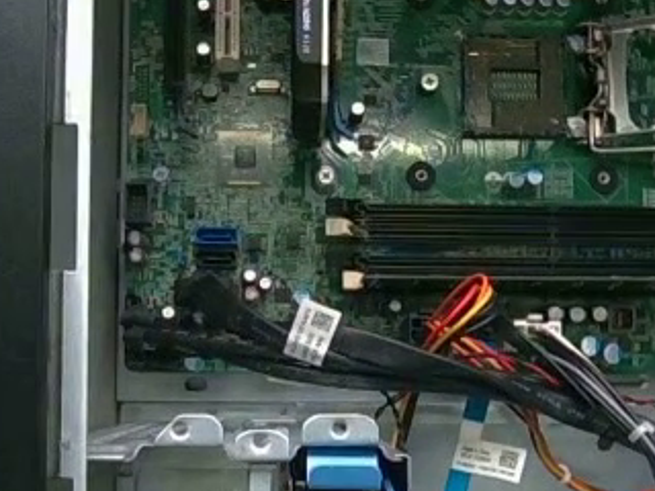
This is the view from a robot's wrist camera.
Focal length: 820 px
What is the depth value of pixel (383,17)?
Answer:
13.7 inches
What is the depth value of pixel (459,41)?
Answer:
13.7 inches
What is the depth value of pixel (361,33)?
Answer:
13.7 inches
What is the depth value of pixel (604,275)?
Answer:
12.8 inches
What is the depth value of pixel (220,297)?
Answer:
10.7 inches
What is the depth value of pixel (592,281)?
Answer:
11.9 inches
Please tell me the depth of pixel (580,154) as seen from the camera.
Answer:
13.6 inches
